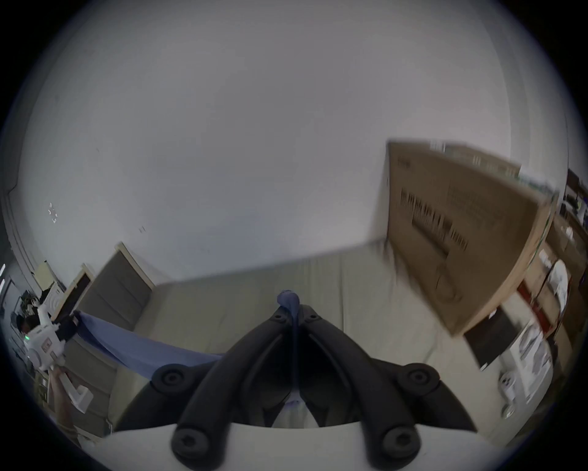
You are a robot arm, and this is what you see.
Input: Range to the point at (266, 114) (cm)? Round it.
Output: About 51 centimetres.
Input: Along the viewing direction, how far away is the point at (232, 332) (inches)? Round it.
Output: Roughly 22 inches from the viewpoint.
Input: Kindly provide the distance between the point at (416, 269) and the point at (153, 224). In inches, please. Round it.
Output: Roughly 48 inches.
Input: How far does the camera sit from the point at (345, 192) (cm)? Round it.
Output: Its depth is about 69 centimetres.
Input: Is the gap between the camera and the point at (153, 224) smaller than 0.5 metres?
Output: no
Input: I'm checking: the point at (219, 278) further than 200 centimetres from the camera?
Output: no
